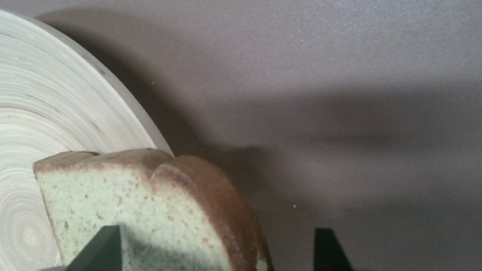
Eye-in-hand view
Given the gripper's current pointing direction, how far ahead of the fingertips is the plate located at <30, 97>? 57mm
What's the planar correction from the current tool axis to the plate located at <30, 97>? left 116mm; up 60mm
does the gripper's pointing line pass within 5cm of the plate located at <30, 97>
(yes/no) no
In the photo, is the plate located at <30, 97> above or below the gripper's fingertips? above
